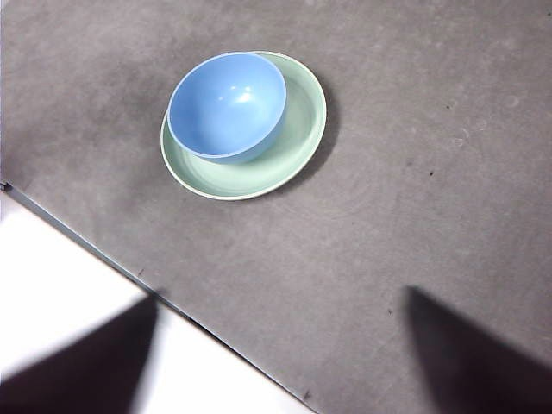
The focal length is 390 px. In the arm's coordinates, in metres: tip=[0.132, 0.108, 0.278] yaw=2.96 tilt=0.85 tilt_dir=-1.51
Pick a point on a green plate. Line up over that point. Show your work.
Green plate: at (238, 181)
Where the gripper would land: (357, 359)
Gap right in the picture ~ -0.118 m
Gap up in the picture ~ 0.187 m
Picture right, in the arm's axes = (cos(yaw), sin(yaw)) = (cos(2.96), sin(2.96)) = (-0.984, 0.181)
Picture up, in the arm's axes = (-sin(yaw), cos(yaw)) = (-0.181, -0.984)
Move = gap right * picture right + gap up * picture up = -0.118 * (-0.984, 0.181) + 0.187 * (-0.181, -0.984) = (0.082, -0.205) m
New position = tip + move = (0.132, 0.108) + (0.082, -0.205) = (0.214, -0.097) m
Distance to move = sqrt(0.082**2 + (-0.205)**2) = 0.221 m
Lined up already (within 0.02 m)? 0.221 >= 0.02, so no
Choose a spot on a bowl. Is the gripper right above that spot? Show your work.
Bowl: at (227, 105)
Where the gripper would land: (357, 359)
Gap right in the picture ~ -0.132 m
Gap up in the picture ~ 0.286 m
Picture right, in the arm's axes = (cos(yaw), sin(yaw)) = (cos(2.96), sin(2.96)) = (-0.984, 0.181)
Picture up, in the arm's axes = (-sin(yaw), cos(yaw)) = (-0.181, -0.984)
Move = gap right * picture right + gap up * picture up = -0.132 * (-0.984, 0.181) + 0.286 * (-0.181, -0.984) = (0.078, -0.305) m
New position = tip + move = (0.132, 0.108) + (0.078, -0.305) = (0.210, -0.197) m
Distance to move = sqrt(0.078**2 + (-0.305)**2) = 0.315 m
Lined up (within 0.02 m)? 0.315 >= 0.02, so no
